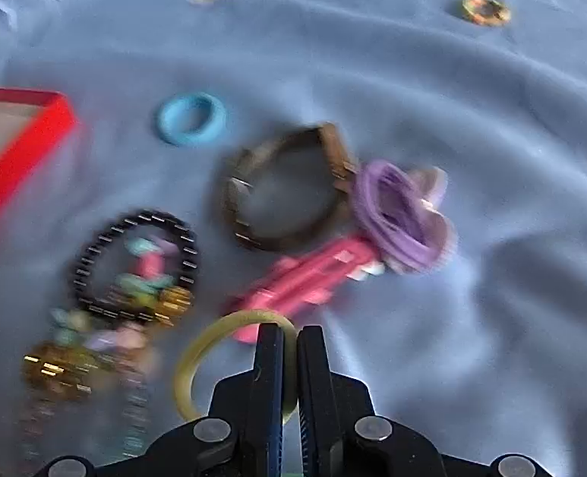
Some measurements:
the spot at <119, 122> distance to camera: 27.9cm
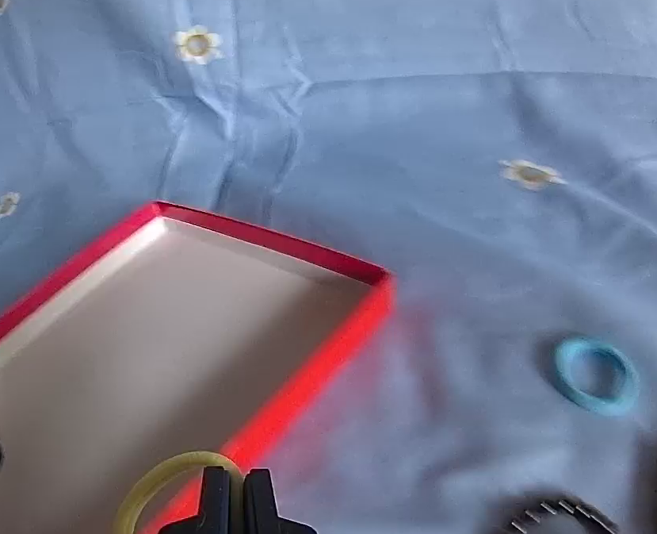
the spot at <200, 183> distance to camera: 44.5cm
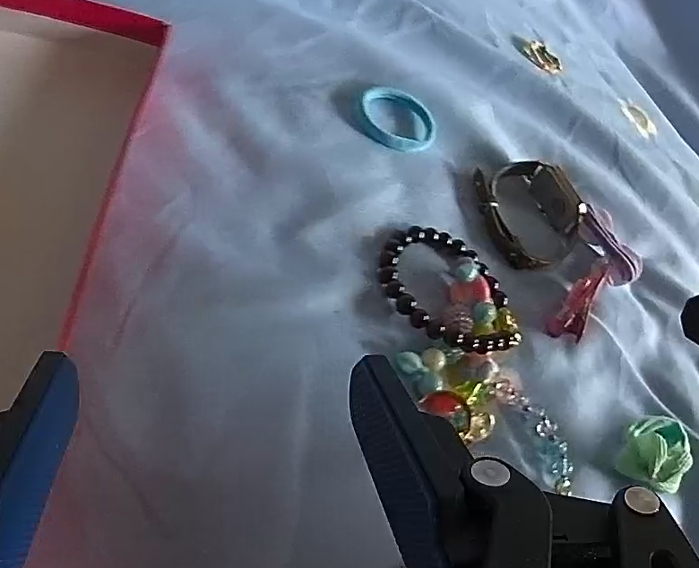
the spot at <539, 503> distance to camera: 7.7cm
